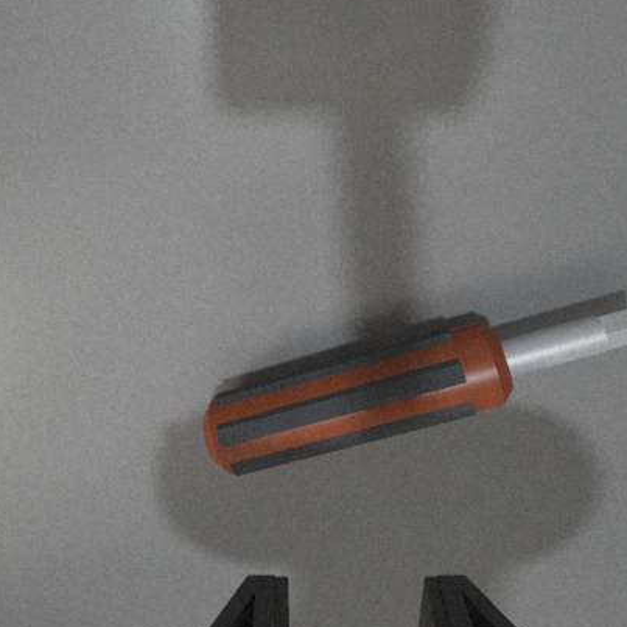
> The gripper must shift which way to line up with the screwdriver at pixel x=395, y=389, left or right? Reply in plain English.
The lateral correction needed for the screwdriver at pixel x=395, y=389 is to the right.
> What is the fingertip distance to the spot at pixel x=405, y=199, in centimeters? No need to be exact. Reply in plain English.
The separation between the fingertips and the spot at pixel x=405, y=199 measures 8 centimeters.
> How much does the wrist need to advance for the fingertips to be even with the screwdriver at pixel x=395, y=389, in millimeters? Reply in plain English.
The gripper's remaining advance to be level with the screwdriver at pixel x=395, y=389 is 40 millimeters.
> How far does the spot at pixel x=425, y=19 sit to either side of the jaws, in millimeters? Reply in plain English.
I need to move sideways to line up with the spot at pixel x=425, y=19, and the move is 15 millimeters right.
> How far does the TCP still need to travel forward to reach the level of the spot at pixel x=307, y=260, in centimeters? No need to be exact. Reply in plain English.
To be level with the spot at pixel x=307, y=260, the gripper must still advance 6 centimeters.
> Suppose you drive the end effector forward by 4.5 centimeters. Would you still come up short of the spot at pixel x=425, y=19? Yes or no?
Yes.
